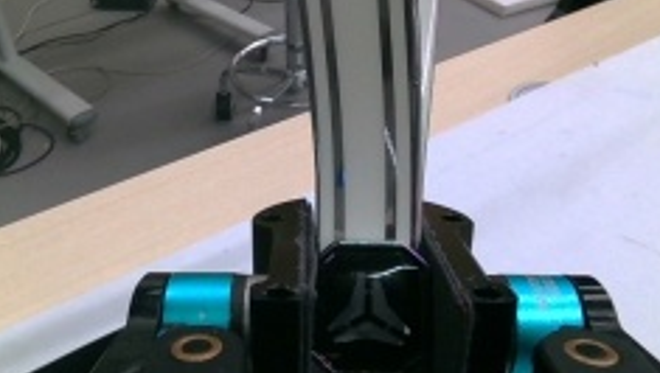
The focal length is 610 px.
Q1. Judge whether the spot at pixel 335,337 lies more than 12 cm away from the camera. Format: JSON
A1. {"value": false}

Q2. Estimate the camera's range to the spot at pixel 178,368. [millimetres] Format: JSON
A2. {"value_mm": 65}

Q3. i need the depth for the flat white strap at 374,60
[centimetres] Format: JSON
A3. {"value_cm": 9.7}

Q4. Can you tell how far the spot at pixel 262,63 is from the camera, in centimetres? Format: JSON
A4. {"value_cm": 168.3}

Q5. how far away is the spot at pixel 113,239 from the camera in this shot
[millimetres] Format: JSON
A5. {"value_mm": 304}

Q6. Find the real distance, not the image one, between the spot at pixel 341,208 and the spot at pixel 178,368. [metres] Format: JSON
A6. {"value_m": 0.041}

